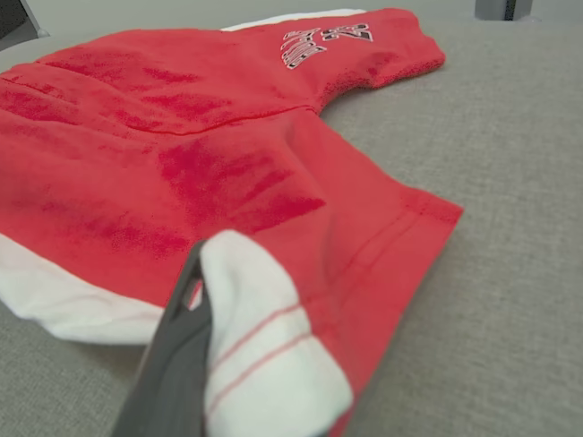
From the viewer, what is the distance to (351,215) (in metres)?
0.17

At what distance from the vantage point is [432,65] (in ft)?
0.93

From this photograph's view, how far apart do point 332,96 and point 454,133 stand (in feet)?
0.24

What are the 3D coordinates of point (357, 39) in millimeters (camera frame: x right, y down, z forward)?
(41, -114, 290)

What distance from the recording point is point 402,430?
0.453 ft

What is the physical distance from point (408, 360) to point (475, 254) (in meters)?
0.05

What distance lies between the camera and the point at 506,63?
28.4 centimetres

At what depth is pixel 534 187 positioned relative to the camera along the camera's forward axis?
200 mm

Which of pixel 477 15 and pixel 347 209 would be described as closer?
pixel 347 209

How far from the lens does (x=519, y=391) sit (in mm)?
142

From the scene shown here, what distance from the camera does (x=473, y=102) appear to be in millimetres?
253

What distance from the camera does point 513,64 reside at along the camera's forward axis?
0.28 m

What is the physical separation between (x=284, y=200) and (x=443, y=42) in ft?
0.75

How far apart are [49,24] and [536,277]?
1196 millimetres

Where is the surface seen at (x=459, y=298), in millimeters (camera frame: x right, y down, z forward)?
(59, 28, 166)

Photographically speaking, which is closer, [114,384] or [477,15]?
[114,384]

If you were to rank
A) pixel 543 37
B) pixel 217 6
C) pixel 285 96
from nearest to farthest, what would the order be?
pixel 285 96 → pixel 543 37 → pixel 217 6

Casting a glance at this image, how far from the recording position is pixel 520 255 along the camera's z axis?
17.6 centimetres

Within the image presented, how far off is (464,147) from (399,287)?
0.332 feet

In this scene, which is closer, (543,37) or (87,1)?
(543,37)

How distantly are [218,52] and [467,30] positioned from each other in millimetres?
179

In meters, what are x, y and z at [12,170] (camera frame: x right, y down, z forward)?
(-0.108, -0.019, 0.156)

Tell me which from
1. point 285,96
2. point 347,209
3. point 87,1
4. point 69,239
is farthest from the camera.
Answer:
point 87,1
